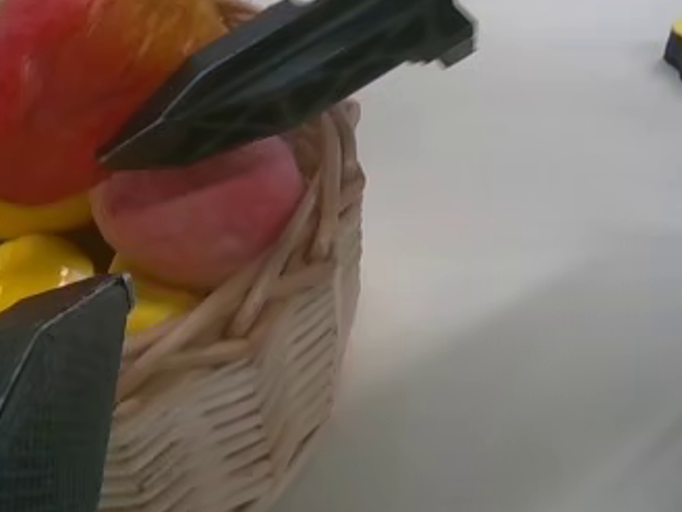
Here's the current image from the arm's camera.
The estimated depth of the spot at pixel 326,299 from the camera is 20.4 centimetres.
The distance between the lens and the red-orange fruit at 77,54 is 16.4 centimetres.
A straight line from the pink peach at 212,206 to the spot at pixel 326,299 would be 3.6 centimetres long.
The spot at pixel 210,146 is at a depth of 17.6 centimetres.
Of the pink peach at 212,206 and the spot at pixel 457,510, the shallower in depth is the pink peach at 212,206.
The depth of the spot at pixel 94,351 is 8.7 centimetres.
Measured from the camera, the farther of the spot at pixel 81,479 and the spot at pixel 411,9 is the spot at pixel 411,9.
